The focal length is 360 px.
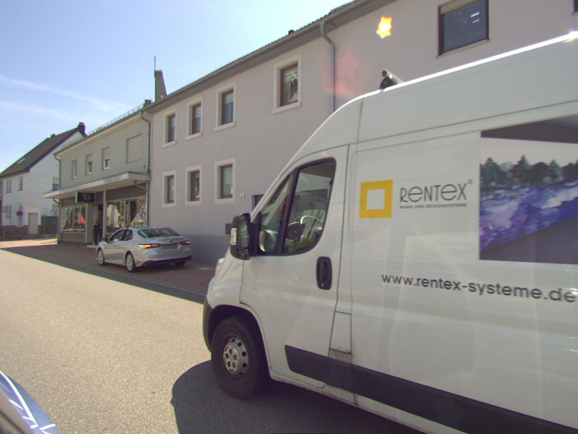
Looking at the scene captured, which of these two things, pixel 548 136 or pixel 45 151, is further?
pixel 45 151

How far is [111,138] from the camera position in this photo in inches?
836

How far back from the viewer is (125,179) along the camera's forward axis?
17019 mm

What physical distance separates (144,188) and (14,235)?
32122 mm

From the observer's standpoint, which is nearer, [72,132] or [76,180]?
[76,180]

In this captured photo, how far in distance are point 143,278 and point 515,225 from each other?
10810mm

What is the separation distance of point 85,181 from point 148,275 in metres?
16.2

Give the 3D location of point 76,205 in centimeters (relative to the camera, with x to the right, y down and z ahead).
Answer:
(-1465, -75, 2553)

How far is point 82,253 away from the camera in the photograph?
1962 cm

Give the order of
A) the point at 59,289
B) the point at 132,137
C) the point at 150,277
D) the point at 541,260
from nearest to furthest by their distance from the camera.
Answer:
the point at 541,260
the point at 59,289
the point at 150,277
the point at 132,137

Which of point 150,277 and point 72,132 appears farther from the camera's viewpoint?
point 72,132

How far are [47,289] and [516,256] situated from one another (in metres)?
10.0

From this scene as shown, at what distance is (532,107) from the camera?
170 centimetres

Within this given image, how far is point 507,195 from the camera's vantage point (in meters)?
1.74

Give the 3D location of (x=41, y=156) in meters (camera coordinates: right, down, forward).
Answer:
(-26.13, -6.21, 39.35)

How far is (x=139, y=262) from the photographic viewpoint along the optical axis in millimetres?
11315

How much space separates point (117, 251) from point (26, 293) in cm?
437

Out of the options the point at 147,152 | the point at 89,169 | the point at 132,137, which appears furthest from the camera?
the point at 89,169

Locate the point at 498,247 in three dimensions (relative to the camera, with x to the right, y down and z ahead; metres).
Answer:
(1.03, 0.15, 1.73)

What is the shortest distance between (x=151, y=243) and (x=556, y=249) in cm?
1119

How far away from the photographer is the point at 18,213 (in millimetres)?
38653

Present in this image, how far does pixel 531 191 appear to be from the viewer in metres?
1.65

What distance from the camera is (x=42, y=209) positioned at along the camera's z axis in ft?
128
